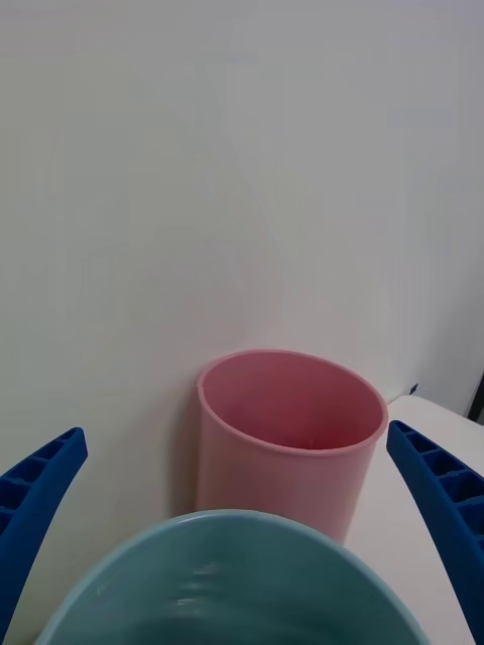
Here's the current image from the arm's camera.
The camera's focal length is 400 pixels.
In three-dimensional space, how far apart are the spot at (x=36, y=559) and the spot at (x=356, y=458)? [m] -> My estimate is 0.273m.
What's the range from the camera to the spot at (x=36, y=559)? [m] -> That's 0.324m.
What depth does the camera see the spot at (x=71, y=263) at? [m] -> About 0.263m.
